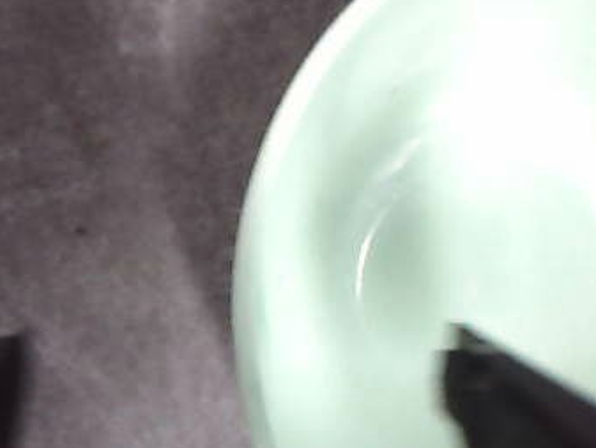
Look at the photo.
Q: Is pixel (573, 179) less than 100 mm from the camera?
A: nope
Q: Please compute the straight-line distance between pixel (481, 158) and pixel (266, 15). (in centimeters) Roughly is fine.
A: about 6 cm
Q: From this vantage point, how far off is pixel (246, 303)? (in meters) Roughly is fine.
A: about 0.12 m
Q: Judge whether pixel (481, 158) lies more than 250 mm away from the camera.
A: nope
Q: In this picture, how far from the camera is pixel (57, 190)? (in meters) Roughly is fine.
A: about 0.17 m
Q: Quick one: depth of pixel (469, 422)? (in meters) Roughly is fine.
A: about 0.12 m
